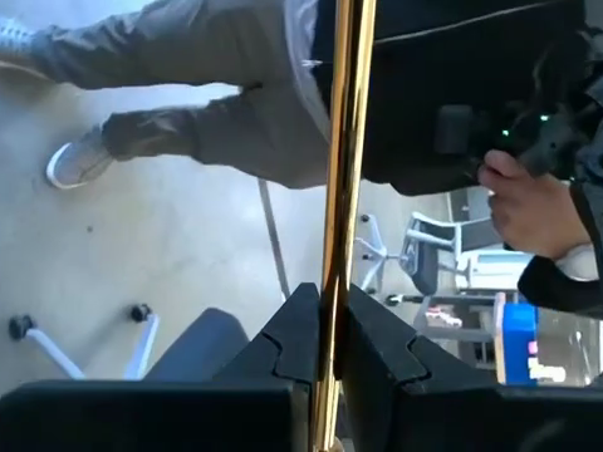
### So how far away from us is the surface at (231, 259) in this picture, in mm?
About 1874 millimeters.

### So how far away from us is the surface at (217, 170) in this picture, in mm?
About 1830 millimeters.

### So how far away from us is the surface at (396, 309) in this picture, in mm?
About 3499 millimeters.

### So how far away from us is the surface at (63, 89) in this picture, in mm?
About 1175 millimeters.

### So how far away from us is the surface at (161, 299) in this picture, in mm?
About 1467 millimeters.

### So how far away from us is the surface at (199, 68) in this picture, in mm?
About 839 millimeters.

